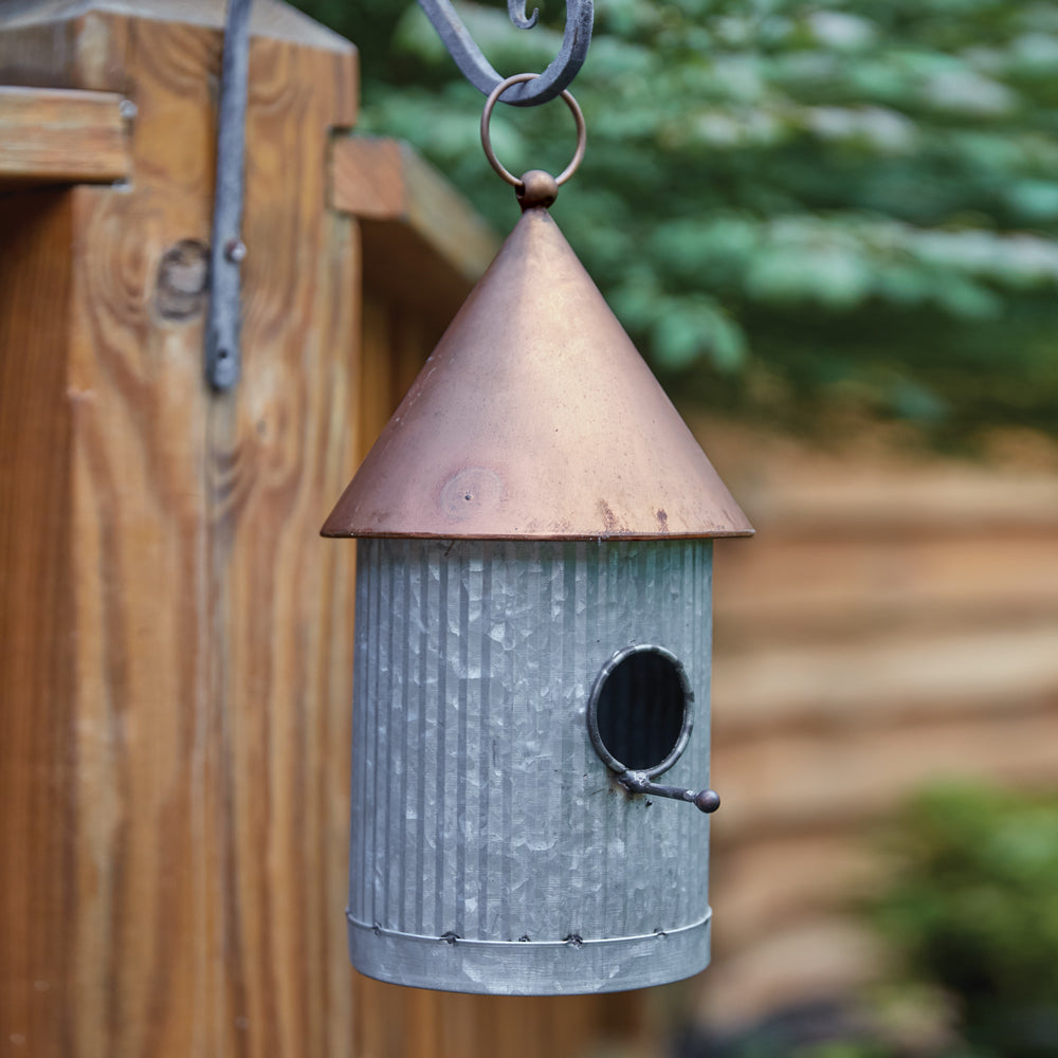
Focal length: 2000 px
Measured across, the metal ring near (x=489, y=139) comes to 3.6cm.
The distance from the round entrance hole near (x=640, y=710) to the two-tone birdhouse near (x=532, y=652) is 12.3cm.
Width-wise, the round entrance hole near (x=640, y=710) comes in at 3.9cm.
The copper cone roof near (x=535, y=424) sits 63.1cm from the camera.
